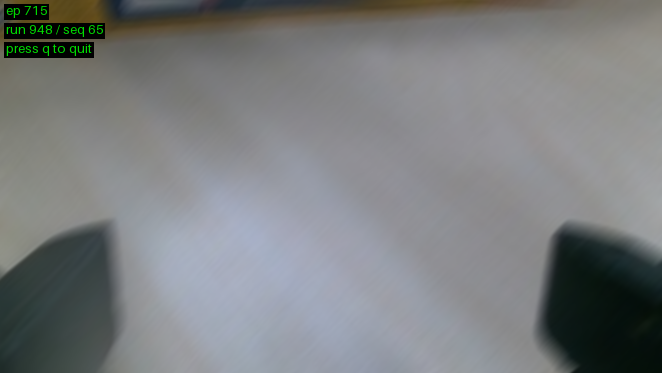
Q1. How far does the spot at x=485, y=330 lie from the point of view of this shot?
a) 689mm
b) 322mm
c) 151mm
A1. c)

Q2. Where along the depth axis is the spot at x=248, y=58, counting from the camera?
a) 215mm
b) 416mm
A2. a)

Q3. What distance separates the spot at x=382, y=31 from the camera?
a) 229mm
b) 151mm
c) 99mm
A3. a)

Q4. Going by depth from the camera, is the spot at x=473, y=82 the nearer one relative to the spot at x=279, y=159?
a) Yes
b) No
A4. b)

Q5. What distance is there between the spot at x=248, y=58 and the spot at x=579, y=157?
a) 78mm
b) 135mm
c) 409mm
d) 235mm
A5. b)

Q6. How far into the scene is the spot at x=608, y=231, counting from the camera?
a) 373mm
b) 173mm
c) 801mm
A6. b)

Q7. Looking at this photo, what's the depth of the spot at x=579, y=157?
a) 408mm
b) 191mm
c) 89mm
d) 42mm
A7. b)

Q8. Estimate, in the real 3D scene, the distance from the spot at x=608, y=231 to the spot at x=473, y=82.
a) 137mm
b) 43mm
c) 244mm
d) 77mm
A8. d)

